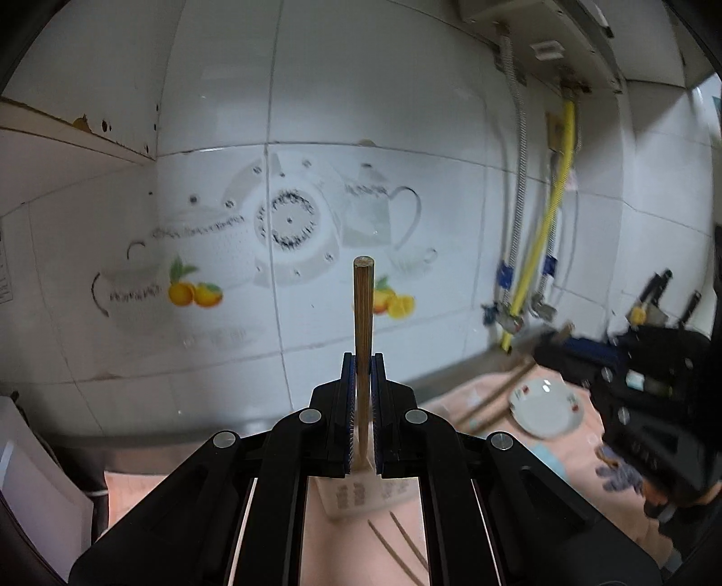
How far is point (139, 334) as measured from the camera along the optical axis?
247 mm

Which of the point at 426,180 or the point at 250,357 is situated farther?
the point at 426,180

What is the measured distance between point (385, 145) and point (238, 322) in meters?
0.277

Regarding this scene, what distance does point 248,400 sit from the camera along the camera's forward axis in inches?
13.33

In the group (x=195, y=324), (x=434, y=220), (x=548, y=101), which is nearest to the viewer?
(x=195, y=324)

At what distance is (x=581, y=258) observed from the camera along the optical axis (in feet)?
1.646

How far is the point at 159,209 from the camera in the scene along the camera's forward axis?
222 millimetres

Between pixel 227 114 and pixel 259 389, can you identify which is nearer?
pixel 227 114

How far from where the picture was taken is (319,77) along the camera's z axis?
0.806 ft

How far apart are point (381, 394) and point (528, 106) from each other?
60.3 cm

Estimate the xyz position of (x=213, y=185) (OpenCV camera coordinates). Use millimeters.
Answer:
(-155, -109, 242)

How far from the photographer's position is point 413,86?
0.963ft

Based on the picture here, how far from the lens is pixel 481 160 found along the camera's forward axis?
0.378 metres

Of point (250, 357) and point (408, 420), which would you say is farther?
point (250, 357)

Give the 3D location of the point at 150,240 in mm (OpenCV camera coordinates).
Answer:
(-225, -55, 227)

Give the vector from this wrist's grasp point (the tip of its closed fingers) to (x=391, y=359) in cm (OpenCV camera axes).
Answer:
(4.3, 7.1, 29.2)

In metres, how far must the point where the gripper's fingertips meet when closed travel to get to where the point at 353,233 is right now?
0.225

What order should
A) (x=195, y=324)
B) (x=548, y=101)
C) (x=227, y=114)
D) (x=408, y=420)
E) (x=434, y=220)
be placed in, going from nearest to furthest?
(x=408, y=420) < (x=227, y=114) < (x=195, y=324) < (x=434, y=220) < (x=548, y=101)

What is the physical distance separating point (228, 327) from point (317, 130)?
247 millimetres

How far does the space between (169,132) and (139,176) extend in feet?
0.179

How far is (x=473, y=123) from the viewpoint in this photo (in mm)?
351

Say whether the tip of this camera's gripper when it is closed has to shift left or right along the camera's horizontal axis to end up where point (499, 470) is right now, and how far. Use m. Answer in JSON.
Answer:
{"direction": "right", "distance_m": 0.035}

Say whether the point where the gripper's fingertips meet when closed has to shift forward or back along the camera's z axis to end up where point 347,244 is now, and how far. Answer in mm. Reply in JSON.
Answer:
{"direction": "forward", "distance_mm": 200}

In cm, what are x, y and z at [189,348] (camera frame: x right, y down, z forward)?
(-20.9, 6.9, 28.2)

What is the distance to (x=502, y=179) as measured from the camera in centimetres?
41.1

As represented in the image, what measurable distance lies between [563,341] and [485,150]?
0.367 m

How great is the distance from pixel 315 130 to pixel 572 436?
0.684 meters
